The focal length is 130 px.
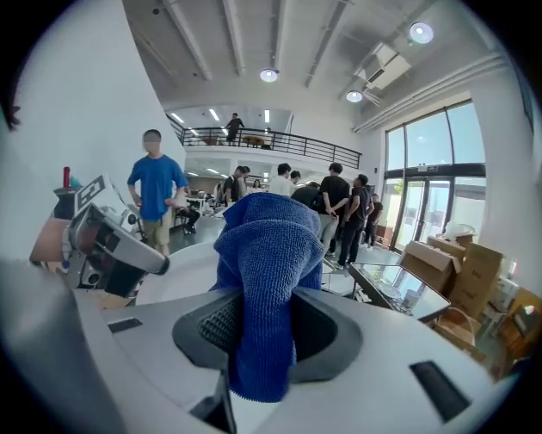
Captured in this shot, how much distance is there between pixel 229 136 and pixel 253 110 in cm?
222.7

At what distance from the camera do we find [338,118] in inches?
178.24

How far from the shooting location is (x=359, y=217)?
6.443 ft

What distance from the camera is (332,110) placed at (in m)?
4.436

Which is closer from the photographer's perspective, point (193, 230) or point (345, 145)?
point (193, 230)

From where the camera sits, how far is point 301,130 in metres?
4.745

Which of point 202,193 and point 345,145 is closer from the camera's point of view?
point 345,145

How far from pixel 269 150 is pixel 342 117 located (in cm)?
376.3

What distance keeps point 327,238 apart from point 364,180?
47.38 inches

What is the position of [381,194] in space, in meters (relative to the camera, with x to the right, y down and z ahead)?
(4.158, -0.883, 4.002)

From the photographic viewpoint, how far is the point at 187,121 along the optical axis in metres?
5.782

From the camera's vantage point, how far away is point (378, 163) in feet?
12.871

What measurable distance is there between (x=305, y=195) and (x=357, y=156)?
4794 mm

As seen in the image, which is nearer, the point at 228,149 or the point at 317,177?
the point at 228,149

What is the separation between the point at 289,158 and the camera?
14.783 ft

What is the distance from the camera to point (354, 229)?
6.663 feet

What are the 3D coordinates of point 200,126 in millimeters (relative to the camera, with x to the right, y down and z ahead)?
(-4243, -5505, 6332)
